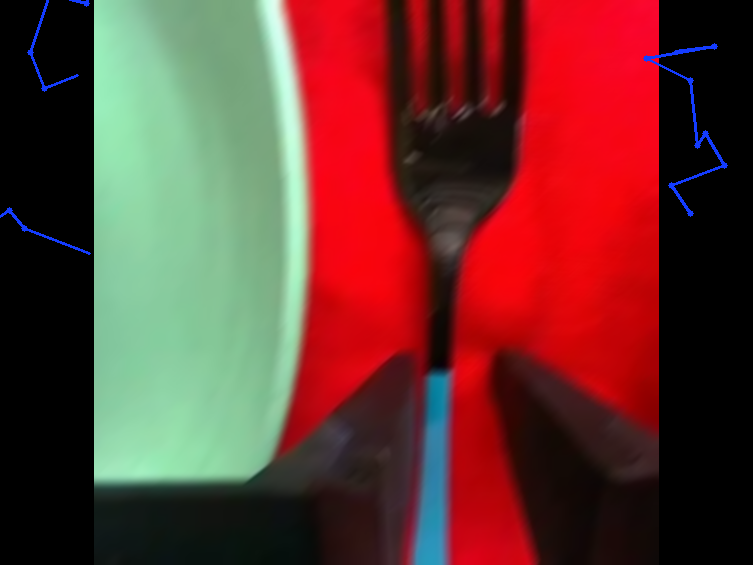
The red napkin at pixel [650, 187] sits 2 inches from the gripper's fingertips.
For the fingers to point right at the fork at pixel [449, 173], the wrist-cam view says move up.
